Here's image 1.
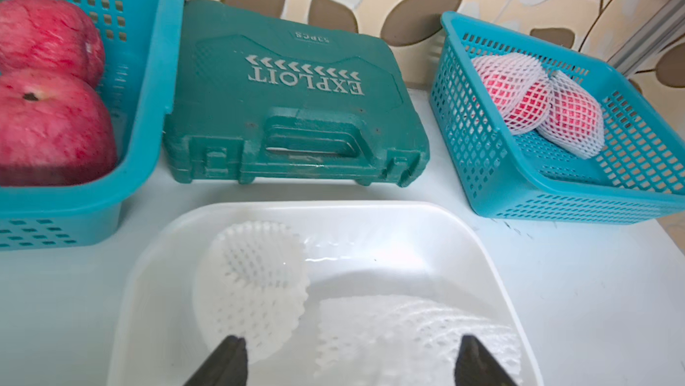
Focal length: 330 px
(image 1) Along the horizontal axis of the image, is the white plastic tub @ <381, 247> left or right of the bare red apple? right
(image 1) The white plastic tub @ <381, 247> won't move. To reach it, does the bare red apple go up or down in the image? down
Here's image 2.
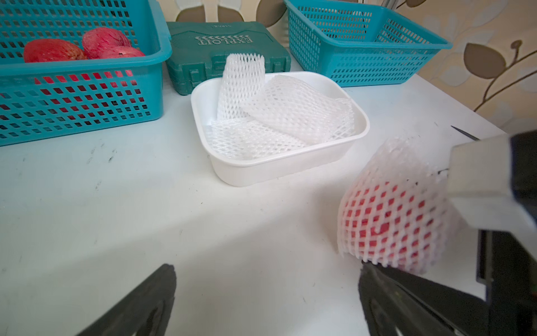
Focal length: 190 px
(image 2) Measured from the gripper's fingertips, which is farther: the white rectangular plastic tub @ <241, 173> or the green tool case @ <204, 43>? the green tool case
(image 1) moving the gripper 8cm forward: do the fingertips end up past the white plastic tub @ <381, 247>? no
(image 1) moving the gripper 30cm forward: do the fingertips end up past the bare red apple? yes
